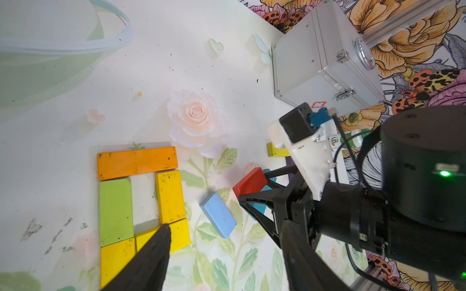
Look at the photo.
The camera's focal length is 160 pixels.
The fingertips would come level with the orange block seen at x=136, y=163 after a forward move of 10.3 cm.
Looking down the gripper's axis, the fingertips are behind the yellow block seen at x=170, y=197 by 9.5 cm.
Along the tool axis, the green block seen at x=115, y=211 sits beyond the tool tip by 6.3 cm.
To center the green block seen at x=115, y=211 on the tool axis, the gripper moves 12.1 cm left and 5.5 cm down.
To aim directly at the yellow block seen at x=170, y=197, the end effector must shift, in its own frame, down.
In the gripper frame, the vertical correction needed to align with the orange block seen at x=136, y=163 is 2.4 cm down.
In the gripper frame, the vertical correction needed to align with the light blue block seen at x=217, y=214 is 11.0 cm down.
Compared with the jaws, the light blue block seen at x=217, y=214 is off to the left.
